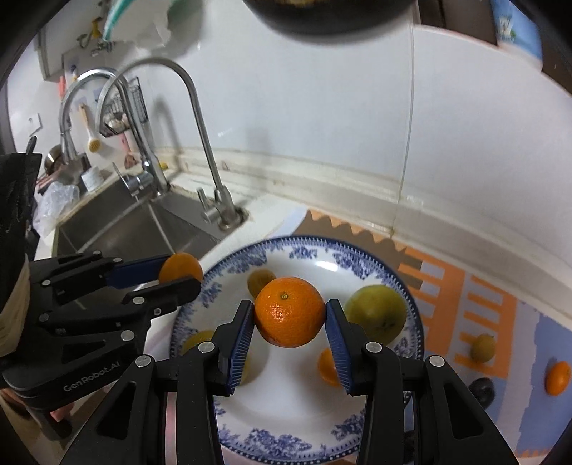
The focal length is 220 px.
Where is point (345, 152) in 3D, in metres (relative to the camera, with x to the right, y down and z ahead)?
(0.069, -0.114, 0.248)

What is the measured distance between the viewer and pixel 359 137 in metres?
0.22

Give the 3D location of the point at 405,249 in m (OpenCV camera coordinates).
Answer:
(0.131, 0.003, 0.225)

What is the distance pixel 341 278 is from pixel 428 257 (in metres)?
0.11

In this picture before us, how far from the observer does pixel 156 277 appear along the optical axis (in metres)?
0.15

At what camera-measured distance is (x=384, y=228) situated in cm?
25.6

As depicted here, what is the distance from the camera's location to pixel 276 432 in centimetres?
11.4

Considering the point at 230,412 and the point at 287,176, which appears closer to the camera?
the point at 230,412

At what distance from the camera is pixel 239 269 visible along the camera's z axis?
226 millimetres

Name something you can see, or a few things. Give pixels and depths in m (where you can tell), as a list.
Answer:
- dimpled orange (289, 311): 0.107 m
- patterned mat (493, 311)
- green fruit (375, 311): 0.139 m
- blue-patterned plate (365, 258): 0.214 m

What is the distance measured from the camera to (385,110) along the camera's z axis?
0.18m

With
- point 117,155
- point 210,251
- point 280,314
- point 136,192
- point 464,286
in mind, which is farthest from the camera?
point 117,155

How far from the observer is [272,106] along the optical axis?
25.9 cm

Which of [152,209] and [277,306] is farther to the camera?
[152,209]

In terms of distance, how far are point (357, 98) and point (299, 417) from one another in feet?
0.98

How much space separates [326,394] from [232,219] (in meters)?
0.27

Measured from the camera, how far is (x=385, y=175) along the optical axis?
0.23 metres

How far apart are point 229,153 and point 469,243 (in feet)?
1.32
